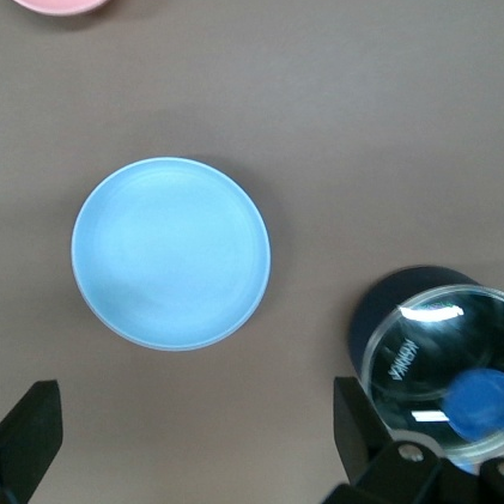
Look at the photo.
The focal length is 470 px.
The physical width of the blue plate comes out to 8 in.
